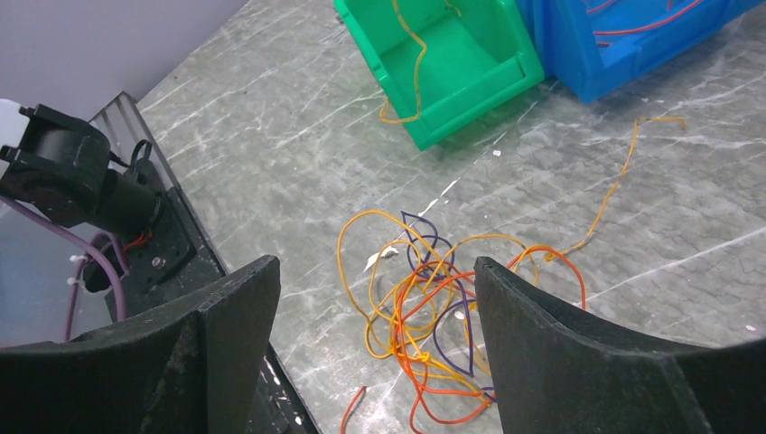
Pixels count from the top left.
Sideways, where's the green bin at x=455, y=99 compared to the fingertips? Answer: Right by 5.9 centimetres
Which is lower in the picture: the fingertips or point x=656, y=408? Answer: Point x=656, y=408
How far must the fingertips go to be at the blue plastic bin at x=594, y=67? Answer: 23.1 centimetres
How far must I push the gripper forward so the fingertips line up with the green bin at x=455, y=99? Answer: 20.0 centimetres
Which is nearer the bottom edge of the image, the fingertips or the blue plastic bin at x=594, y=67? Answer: The fingertips
